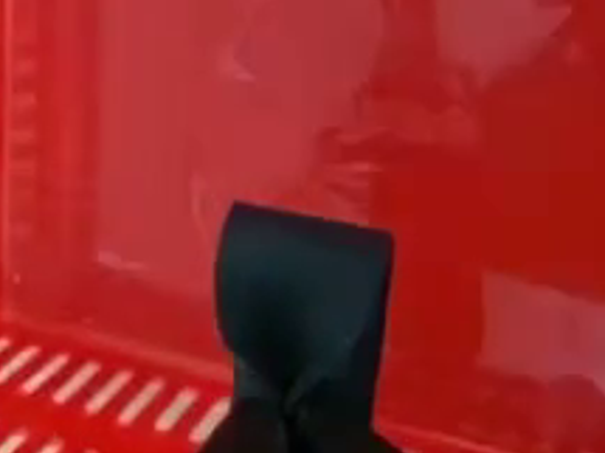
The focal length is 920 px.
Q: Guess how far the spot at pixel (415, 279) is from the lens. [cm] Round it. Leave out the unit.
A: 16
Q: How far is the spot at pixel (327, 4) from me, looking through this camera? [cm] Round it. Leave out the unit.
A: 15
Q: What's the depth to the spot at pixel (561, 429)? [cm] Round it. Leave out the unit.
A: 16
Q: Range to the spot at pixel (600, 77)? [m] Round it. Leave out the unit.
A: 0.14
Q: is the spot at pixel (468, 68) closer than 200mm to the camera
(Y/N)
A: Y.
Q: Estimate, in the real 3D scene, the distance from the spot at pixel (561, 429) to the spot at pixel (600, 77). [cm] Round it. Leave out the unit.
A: 6
